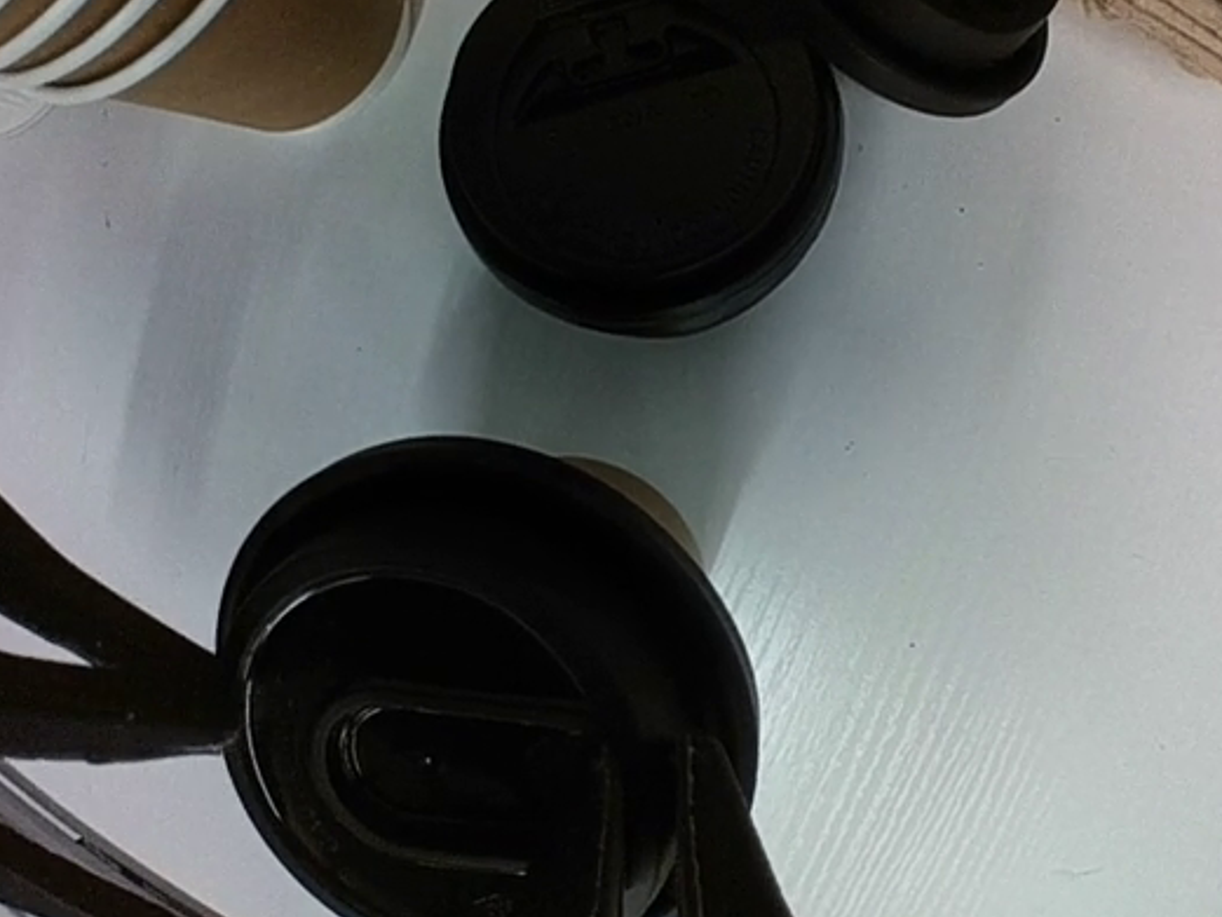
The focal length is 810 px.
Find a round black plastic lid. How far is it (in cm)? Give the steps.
Position in the image: (639, 141)
Edge pixels: (487, 264), (780, 22)
Apparent size = sqrt((780 - 487)^2 + (264 - 22)^2) = 380 px
Physical size: about 8.0 cm
Distance from the camera = focal length * physical size / apparent size = 810 * 8.0 / 380 = 17.1 cm
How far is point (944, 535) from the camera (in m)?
0.195
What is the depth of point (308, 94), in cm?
18.2
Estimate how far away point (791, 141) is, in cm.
15.7
